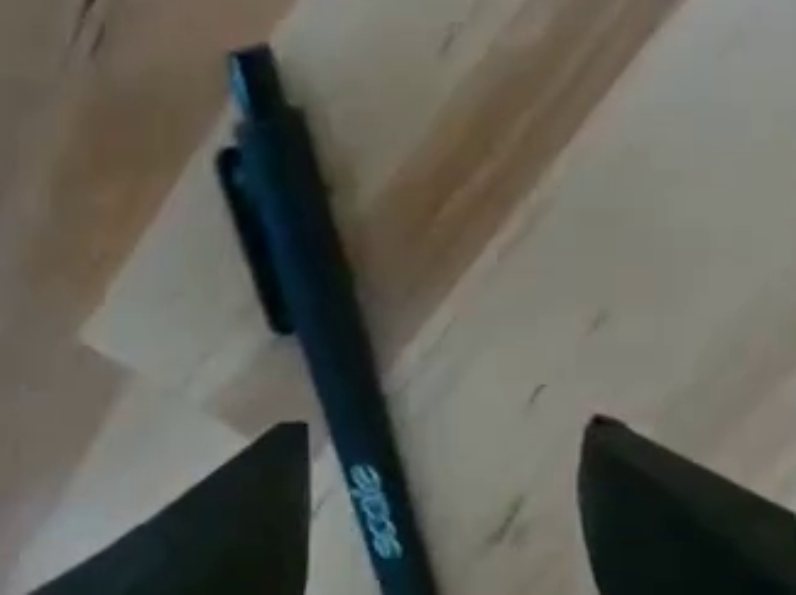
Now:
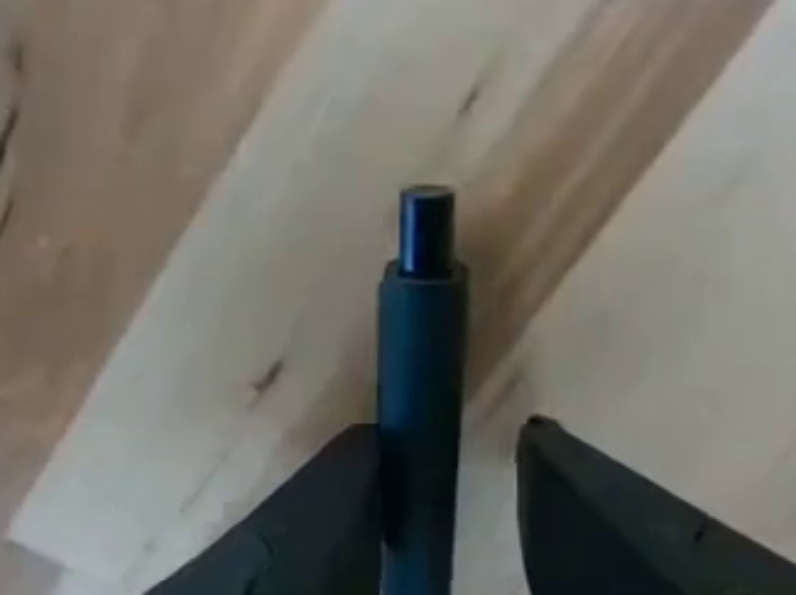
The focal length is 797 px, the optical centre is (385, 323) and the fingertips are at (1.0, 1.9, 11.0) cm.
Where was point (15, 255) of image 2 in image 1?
[106, 72]
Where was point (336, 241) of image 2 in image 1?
[389, 76]
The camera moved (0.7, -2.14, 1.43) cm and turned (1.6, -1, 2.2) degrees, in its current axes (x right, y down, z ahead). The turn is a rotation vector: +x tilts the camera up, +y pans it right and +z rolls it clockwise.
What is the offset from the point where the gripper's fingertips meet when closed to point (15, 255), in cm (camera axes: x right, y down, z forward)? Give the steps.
Match in image 1: (106, 72)
Lens distortion: small
With the camera's turn undone = (106, 72) rotated by (-1.6, 1, -2.2) degrees = (115, 108)
Parallax in y = 108 - 255 = -147 px
Pixels from centre = 108 - 323 = -215 px
Depth = (focal length × move down - pixels from centre × move ahead) / parallax = (797 × (-2.14) - (-215) × 1.43) / (-147) = (-1705.58 - (-307.45)) / (-147) = -1398.13 / (-147) = 9.5 cm
Right of the camera = (x - centre x) × depth / focal length = (15 - 385) × 9.5 / 797 = -4.4 cm
Down from the camera = (y - centre y) × depth / focal length = (255 - 323) × 9.5 / 797 = -0.8 cm
Offset = (right, down, depth) - fingertips = (-4.4, -0.8, 9.5) - (1.0, 1.9, 11.0) = (-5.4, -2.7, -1.5) cm
Between the fingers? no
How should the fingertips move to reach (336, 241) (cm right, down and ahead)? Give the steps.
Match in image 1: (389, 76)
Lens distortion: small
With the camera's turn undone = (389, 76) rotated by (-1.6, 1, -2.2) degrees = (394, 100)
Parallax in y = 100 - 241 = -141 px
Pixels from centre = 100 - 323 = -223 px
Depth = (focal length × move down - pixels from centre × move ahead) / parallax = (797 × (-2.14) - (-223) × 1.43) / (-141) = (-1705.58 - (-318.89)) / (-141) = -1386.69 / (-141) = 9.8 cm
Right of the camera = (x - centre x) × depth / focal length = (336 - 385) × 9.8 / 797 = -0.6 cm
Down from the camera = (y - centre y) × depth / focal length = (241 - 323) × 9.8 / 797 = -1.0 cm
Offset = (right, down, depth) - fingertips = (-0.6, -1.0, 9.8) - (1.0, 1.9, 11.0) = (-1.6, -2.9, -1.2) cm
Between the fingers? no
